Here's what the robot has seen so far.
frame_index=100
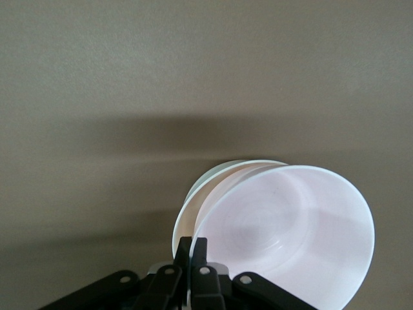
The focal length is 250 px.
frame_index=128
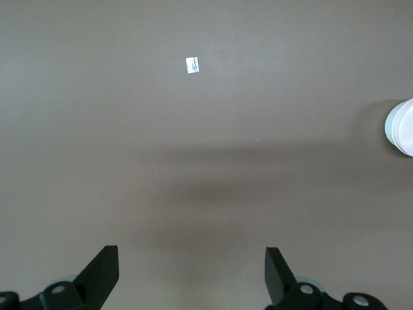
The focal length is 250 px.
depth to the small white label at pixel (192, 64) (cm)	51.0
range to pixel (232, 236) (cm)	59.3
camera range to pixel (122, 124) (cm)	55.2
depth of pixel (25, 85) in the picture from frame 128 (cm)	54.9
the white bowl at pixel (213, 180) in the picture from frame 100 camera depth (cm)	20.4
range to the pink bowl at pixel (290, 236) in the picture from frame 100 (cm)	20.9
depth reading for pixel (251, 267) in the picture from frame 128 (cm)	60.9
